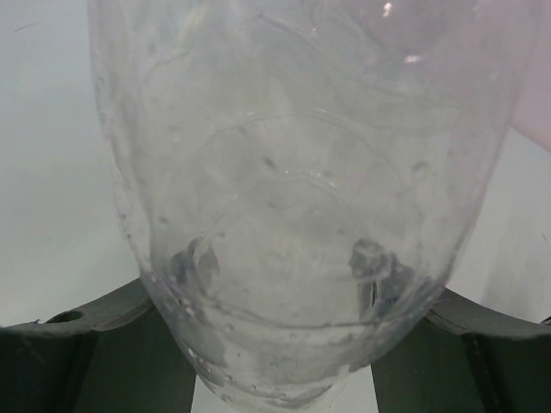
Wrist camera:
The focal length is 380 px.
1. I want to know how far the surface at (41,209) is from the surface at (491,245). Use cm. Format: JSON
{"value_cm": 44.0}
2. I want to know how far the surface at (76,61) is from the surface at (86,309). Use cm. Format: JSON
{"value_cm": 40.4}
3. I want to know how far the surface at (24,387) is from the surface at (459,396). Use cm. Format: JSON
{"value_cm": 6.7}
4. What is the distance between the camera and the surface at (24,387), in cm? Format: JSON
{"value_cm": 5.0}
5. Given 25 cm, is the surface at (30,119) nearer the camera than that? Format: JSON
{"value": false}
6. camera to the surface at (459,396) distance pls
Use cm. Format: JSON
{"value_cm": 6.4}
